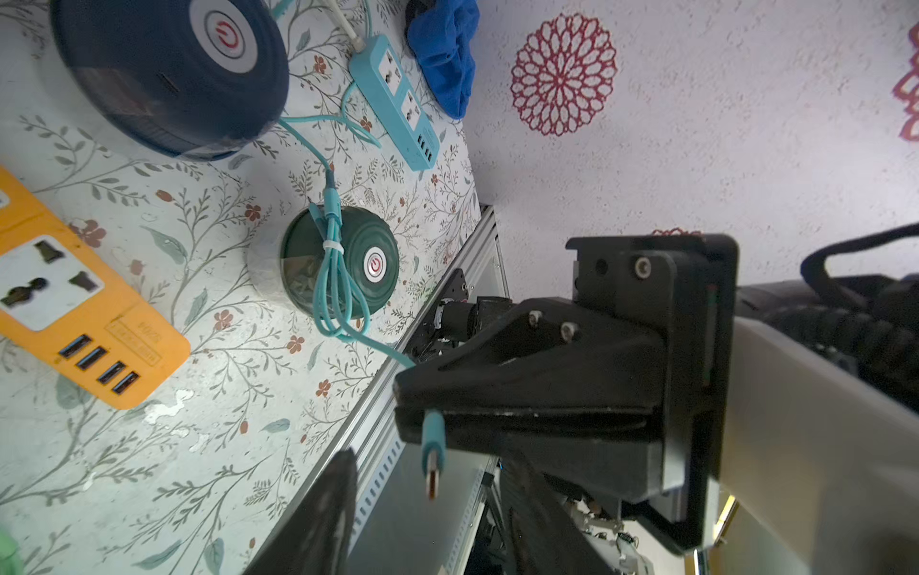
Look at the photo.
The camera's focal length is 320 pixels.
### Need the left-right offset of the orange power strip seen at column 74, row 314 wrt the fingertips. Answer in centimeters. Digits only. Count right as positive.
-18.8

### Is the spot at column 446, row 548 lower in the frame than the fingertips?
Yes

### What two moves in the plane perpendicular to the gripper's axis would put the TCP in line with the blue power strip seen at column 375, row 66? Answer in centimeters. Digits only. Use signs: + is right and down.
-6.4, -12.7

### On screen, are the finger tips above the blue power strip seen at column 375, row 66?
No

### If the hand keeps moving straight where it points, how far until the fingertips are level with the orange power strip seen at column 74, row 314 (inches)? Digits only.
3.1

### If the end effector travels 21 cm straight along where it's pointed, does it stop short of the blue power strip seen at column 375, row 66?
Yes

